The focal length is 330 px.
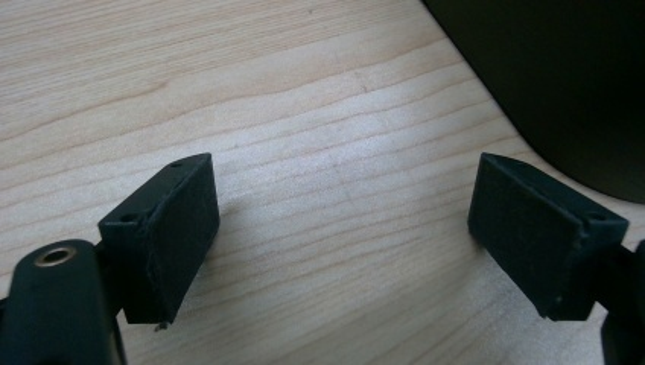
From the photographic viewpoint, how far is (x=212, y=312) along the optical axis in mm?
90

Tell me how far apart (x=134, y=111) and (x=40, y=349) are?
0.303ft

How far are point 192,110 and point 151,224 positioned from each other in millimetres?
67

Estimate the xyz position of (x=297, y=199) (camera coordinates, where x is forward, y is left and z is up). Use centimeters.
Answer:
(10.4, 0.8, -0.5)

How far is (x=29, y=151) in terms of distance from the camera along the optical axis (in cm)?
11.0

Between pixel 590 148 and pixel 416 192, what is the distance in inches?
1.99

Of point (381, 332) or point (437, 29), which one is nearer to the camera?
point (381, 332)

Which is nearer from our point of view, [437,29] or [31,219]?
[31,219]

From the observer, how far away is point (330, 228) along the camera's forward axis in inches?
3.94

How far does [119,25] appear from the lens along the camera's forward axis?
0.14m

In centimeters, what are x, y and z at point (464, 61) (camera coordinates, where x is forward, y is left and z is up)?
(12.8, -5.5, 4.7)

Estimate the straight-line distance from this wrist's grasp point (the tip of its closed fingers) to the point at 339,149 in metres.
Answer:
0.007

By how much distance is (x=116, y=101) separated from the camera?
119 millimetres

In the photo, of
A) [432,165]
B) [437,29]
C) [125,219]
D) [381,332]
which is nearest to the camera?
[125,219]

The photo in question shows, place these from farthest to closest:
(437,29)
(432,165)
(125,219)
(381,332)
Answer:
(437,29), (432,165), (381,332), (125,219)

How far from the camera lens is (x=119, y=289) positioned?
0.06 m

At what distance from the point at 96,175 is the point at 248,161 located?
0.162 feet

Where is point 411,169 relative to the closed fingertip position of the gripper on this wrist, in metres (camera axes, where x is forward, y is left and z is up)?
(0.001, -0.024, 0.000)

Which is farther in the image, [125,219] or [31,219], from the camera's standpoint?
[31,219]

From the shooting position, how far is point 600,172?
98 millimetres

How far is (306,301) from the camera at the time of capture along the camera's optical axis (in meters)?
0.09

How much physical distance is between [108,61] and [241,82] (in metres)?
0.05

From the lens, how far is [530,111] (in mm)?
107

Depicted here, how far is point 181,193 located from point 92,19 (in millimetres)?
115

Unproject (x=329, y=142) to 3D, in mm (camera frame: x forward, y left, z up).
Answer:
(112, -2, 14)

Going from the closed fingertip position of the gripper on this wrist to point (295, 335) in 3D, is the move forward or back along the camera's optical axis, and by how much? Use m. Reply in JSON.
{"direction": "back", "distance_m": 0.020}

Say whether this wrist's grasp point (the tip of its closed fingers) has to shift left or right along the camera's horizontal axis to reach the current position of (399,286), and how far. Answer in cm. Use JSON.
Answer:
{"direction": "right", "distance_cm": 1.7}
